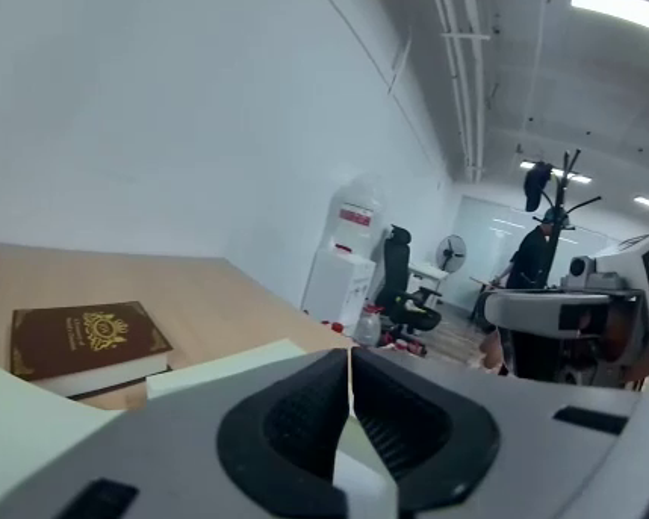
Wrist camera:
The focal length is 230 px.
How far into the scene is the spot at pixel (183, 377), counting from the camera? I need it in cm. Tell me briefly.
26.5 cm.
I'm checking: the spot at pixel (280, 261) further than 250 cm from the camera? Write 1 for yes and 0 for no.
0
Let me know the depth of the spot at pixel (318, 279). I need it in cm. Tell me briefly.
It's 139.3 cm away.
So how far away from us is the spot at pixel (180, 179) in this picture? I need it in cm. Tell me briefly.
I'd say 68.2 cm.
For this photo, is the spot at pixel (543, 318) or the spot at pixel (277, 67) closer to the camera? Tell me briefly.
The spot at pixel (543, 318), it seems.
I'd like the distance from the camera to the spot at pixel (244, 158). I need it in cm. Tell me briefly.
Its depth is about 83.4 cm.
How far are the spot at pixel (280, 261) and the spot at pixel (543, 318) from each other? I need it in cm. Tell me briefly.
Straight line: 114.3 cm.
